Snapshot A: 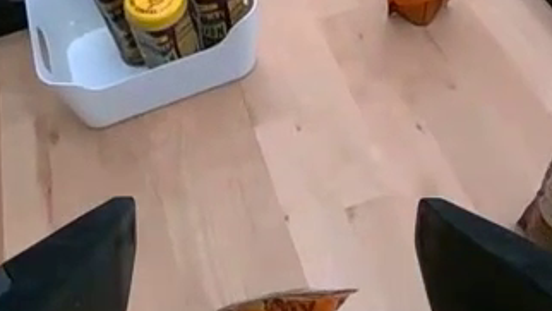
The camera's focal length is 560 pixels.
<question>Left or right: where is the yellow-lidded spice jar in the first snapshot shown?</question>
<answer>left</answer>
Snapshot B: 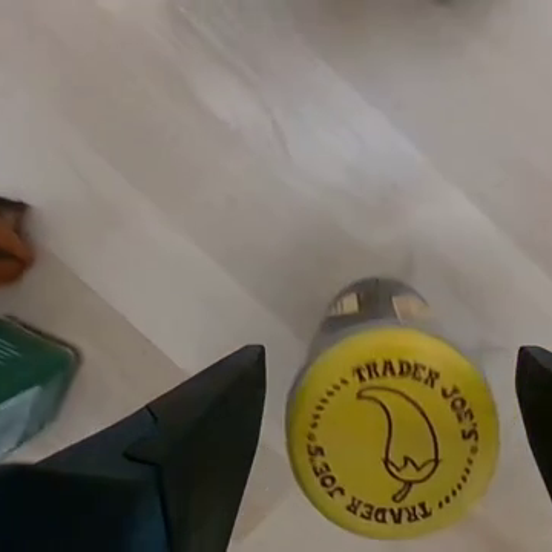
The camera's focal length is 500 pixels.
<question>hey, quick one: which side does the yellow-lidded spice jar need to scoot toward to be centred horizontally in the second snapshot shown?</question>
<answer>left</answer>
